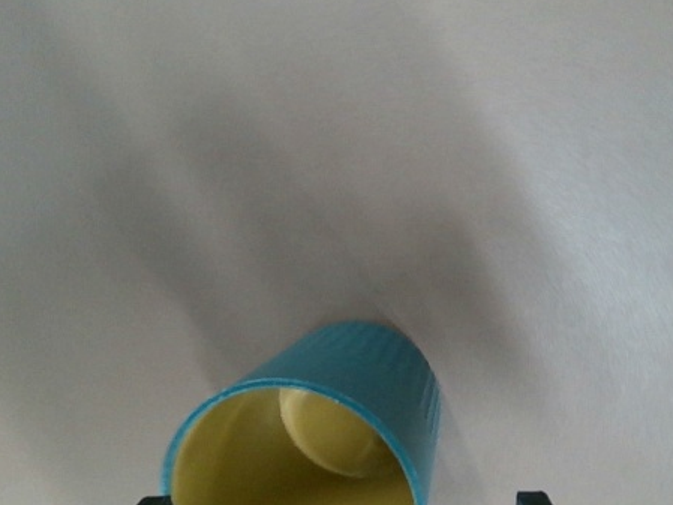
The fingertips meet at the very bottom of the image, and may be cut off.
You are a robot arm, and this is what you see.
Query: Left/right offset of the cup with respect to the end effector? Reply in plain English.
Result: From here, 0.025m to the left.
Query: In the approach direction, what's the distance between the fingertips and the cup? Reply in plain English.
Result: Approximately 0.081m.
